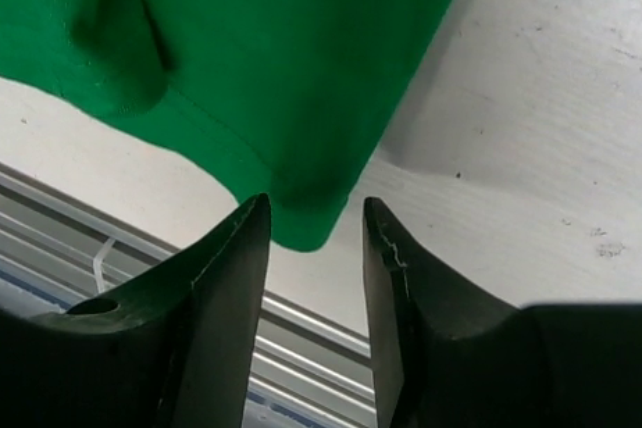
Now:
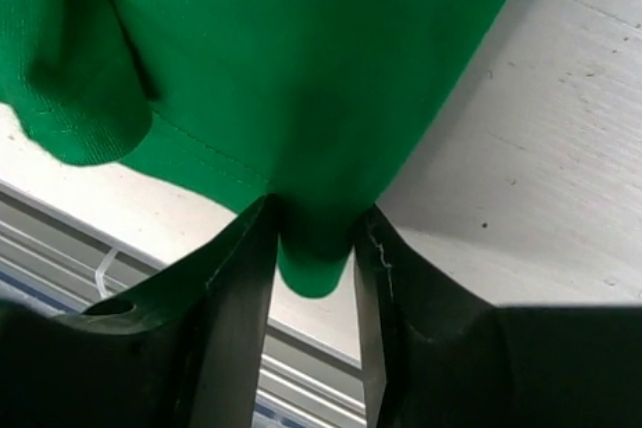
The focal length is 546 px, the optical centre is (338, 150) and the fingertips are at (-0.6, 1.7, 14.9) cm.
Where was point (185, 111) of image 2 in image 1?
[194, 82]
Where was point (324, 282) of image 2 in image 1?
[316, 234]
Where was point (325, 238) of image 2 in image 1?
[320, 192]
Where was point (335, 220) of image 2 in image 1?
[326, 179]
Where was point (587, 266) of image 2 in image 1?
[547, 207]
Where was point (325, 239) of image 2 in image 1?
[320, 194]
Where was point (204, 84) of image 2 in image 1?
[214, 54]
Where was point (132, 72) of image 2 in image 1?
[152, 43]
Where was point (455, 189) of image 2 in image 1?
[433, 141]
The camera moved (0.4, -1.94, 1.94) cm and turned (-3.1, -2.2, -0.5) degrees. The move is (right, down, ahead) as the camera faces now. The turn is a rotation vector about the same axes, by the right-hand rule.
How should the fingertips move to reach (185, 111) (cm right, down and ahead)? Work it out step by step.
In image 1: (194, 82)
Lens distortion: small
Without the rotation = (194, 82) rotated by (3.1, 2.2, 0.5) degrees = (216, 51)
Shift in y = 51 − 111 = -60 px
Pixels from centre = 51 − 150 = -99 px
Depth = (focal length × move down − pixels from centre × move ahead) / shift = (546 × (-1.94) − (-99) × 1.94) / (-60) = (-1059.24 − (-192.06)) / (-60) = -867.18 / (-60) = 14.5 cm
Right of the camera = (x − centre x) × depth / focal length = (185 − 338) × 14.5 / 546 = -4.1 cm
Down from the camera = (y − centre y) × depth / focal length = (111 − 150) × 14.5 / 546 = -1.0 cm
From the fingertips = (right, down, depth) − fingertips = (-4.1, -1.0, 14.5) − (-0.6, 1.7, 14.9) = (-3.5, -2.7, -0.4) cm
Would closing now pinch that exact spot? no
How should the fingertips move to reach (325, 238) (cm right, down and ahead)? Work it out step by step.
In image 1: (320, 192)
Lens distortion: small
Without the rotation = (320, 192) rotated by (3.1, 2.2, 0.5) degrees = (341, 162)
Shift in y = 162 − 238 = -76 px
Pixels from centre = 162 − 150 = 12 px
Depth = (focal length × move down − pixels from centre × move ahead) / shift = (546 × (-1.94) − 12 × 1.94) / (-76) = (-1059.24 − 23.28) / (-76) = -1082.52 / (-76) = 14.2 cm
Right of the camera = (x − centre x) × depth / focal length = (325 − 338) × 14.2 / 546 = -0.3 cm
Down from the camera = (y − centre y) × depth / focal length = (238 − 150) × 14.2 / 546 = 2.3 cm
From the fingertips = (right, down, depth) − fingertips = (-0.3, 2.3, 14.2) − (-0.6, 1.7, 14.9) = (0.3, 0.6, -0.7) cm
Would closing now pinch that exact spot? yes
